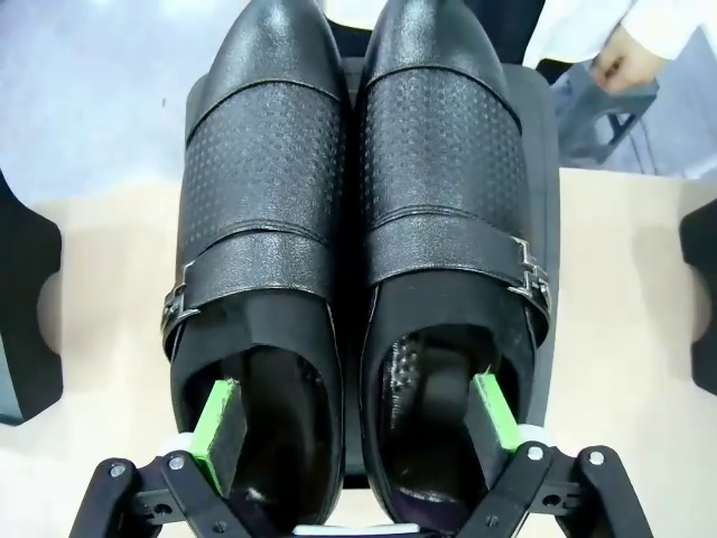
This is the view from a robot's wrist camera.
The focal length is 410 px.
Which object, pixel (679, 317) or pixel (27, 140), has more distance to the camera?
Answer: Pixel (27, 140).
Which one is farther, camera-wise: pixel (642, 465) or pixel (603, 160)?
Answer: Pixel (603, 160).
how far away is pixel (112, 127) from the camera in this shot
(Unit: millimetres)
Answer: 1077 mm.
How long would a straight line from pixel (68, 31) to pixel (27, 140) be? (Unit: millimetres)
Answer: 519 mm.
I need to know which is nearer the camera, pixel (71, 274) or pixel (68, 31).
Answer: Pixel (71, 274).
